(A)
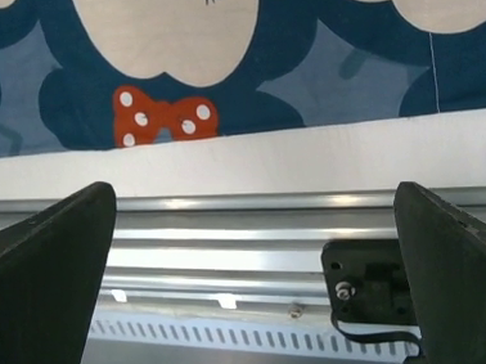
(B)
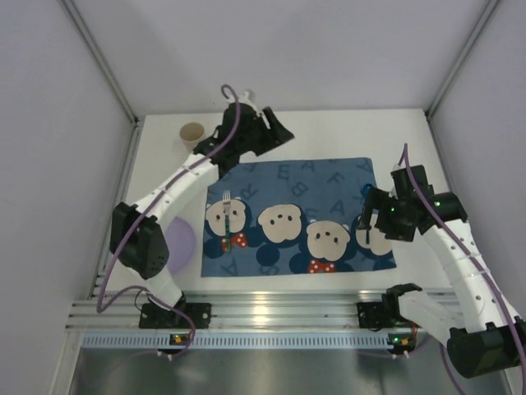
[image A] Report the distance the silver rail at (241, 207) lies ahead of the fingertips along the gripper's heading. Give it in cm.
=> 10.2 centimeters
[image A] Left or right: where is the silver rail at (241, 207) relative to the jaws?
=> left
